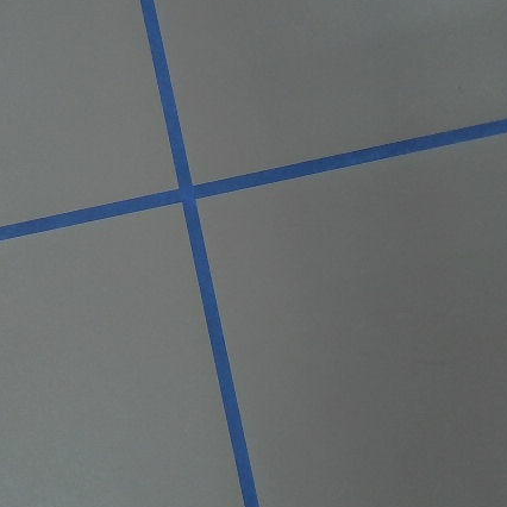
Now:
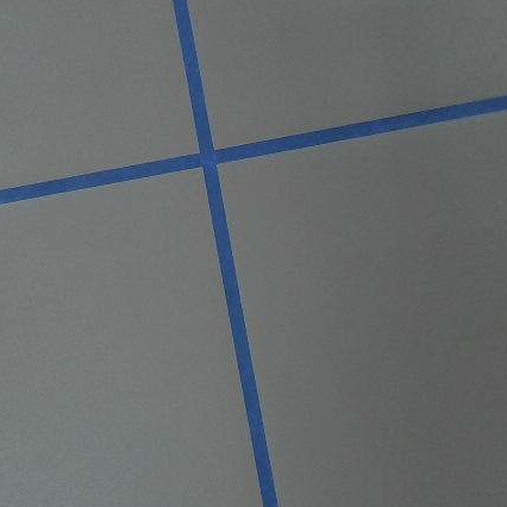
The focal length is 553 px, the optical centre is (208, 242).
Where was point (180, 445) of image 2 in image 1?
[167, 475]
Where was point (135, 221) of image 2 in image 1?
[118, 257]
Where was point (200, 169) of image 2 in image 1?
[180, 204]
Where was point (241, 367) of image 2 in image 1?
[224, 396]
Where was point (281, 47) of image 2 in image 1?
[254, 84]
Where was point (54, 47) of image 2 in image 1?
[35, 90]
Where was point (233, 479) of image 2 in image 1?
[221, 506]
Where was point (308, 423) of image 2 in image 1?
[292, 449]
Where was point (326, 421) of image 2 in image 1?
[309, 447]
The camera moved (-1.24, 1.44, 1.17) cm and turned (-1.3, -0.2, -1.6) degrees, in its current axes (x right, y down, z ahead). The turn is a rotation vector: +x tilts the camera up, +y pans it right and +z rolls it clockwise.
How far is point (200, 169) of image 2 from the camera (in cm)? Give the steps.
Same point in image 1: (180, 204)
Lens distortion: small
With the camera's turn undone = (180, 204) rotated by (1.3, 0.2, 1.6) degrees = (183, 191)
Shift in y = 191 − 169 = 22 px
Pixels from centre = 191 − 242 = -51 px
Depth = (focal length × move down − pixels from centre × move ahead) / shift = (553 × 1.44 − (-51) × 1.17) / 22 = (796.32 − (-59.67)) / 22 = 855.99 / 22 = 38.9 cm
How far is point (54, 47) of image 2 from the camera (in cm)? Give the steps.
Same point in image 1: (35, 90)
Lens distortion: small
With the camera's turn undone = (35, 90) rotated by (1.3, 0.2, 1.6) degrees = (40, 72)
Shift in y = 72 − 47 = 25 px
Pixels from centre = 72 − 242 = -170 px
Depth = (focal length × move down − pixels from centre × move ahead) / shift = (553 × 1.44 − (-170) × 1.17) / 25 = (796.32 − (-198.9)) / 25 = 995.22 / 25 = 39.8 cm
